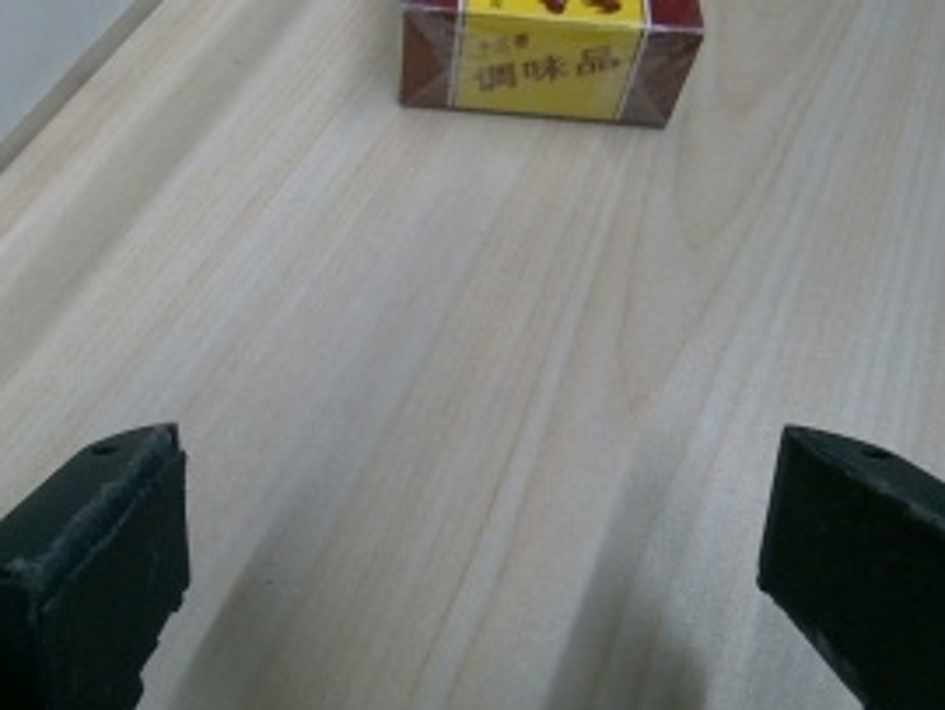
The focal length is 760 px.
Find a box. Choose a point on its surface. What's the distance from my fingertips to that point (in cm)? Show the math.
Where the fingertips would meet: pixel (474, 470), depth: about 11.4 cm
Box: pixel (582, 61), depth: about 15.2 cm
Forward = object depth - fingertip depth = 15.2 - 11.4 = 3.8 cm
Right of the fingertips: about 2.5 cm
Down from the fingertips: about -8.0 cm
Total distance = sqrt(forward^2 + right^2 + down^2) = sqrt(3.8^2 + 2.5^2 + (-8.0)^2) = 9.2 cm
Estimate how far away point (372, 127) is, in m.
0.162
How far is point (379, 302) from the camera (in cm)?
14.1
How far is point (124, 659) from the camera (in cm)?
7.6
